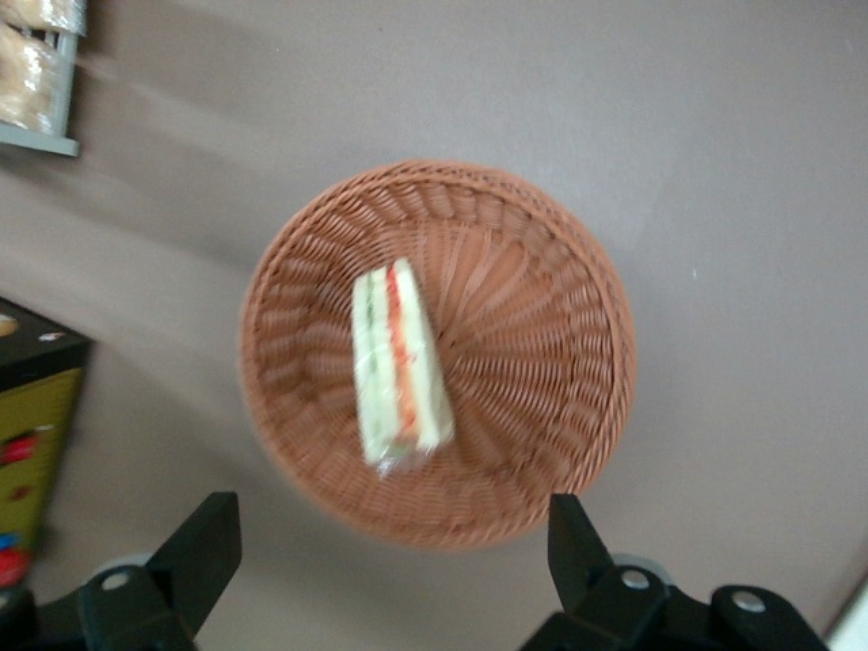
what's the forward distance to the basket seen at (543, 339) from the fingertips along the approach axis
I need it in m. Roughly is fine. ~0.25 m
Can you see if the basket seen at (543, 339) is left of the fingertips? nope
